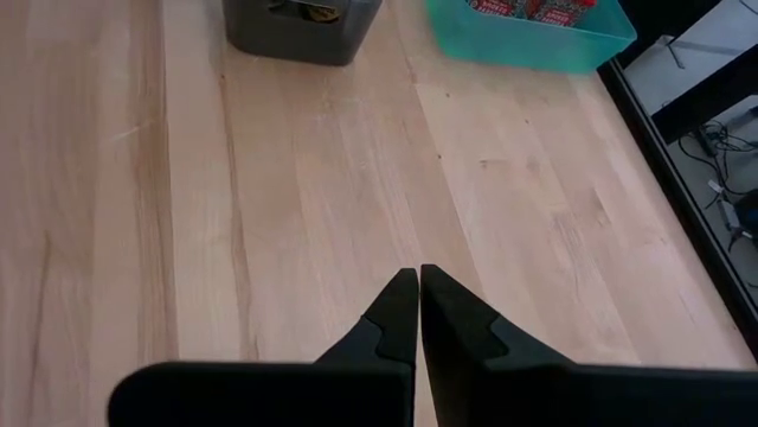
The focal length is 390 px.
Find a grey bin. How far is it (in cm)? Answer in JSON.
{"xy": [269, 31], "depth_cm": 33.5}
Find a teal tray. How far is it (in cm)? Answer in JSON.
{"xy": [480, 37], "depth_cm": 42.5}
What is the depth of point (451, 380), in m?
0.07
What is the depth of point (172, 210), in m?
0.28
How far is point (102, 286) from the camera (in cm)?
24.4
